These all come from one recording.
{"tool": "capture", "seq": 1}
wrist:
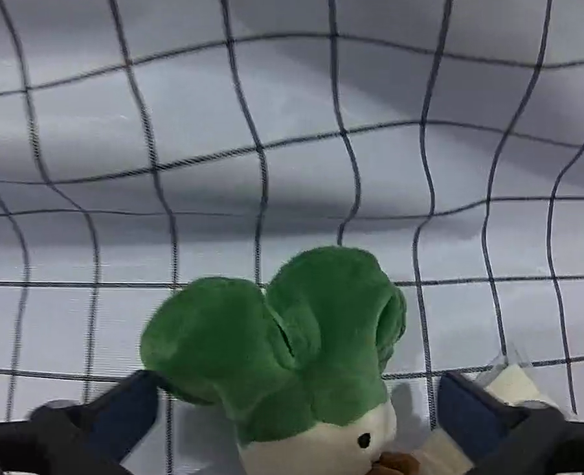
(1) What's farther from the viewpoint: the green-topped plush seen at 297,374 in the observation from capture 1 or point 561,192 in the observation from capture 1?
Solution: Point 561,192 in the observation from capture 1.
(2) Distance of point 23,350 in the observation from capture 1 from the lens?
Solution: 16.5 cm.
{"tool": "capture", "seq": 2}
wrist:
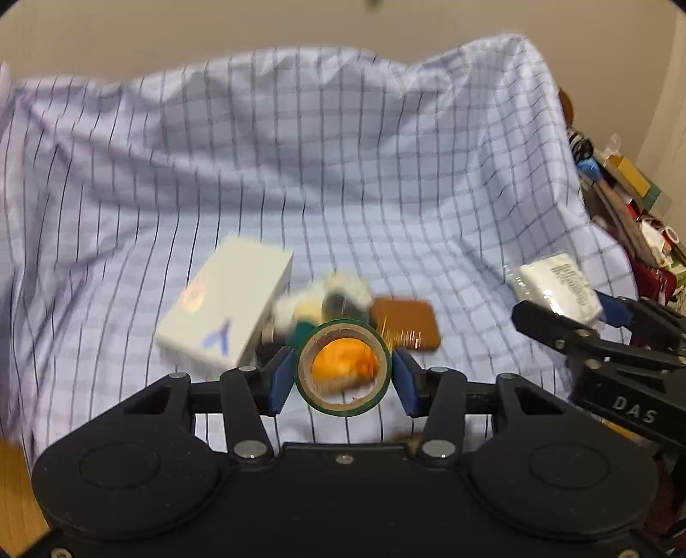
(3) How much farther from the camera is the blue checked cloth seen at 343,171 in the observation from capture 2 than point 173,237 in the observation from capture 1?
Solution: 30.6 cm.
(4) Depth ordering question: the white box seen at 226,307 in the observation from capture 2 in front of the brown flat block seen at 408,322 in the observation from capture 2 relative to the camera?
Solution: Yes.
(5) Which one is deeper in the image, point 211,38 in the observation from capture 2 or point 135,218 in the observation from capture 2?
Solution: Point 135,218 in the observation from capture 2.
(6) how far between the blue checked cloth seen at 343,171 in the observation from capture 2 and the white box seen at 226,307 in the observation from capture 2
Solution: 30.1 cm.
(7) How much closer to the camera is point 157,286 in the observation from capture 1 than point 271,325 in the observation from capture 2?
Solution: 15.9 cm.
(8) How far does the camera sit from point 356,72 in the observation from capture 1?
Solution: 16.9 cm.
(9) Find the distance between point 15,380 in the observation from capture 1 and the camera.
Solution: 15.9 cm.
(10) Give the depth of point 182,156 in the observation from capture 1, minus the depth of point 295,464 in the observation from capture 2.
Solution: 11.9 cm.
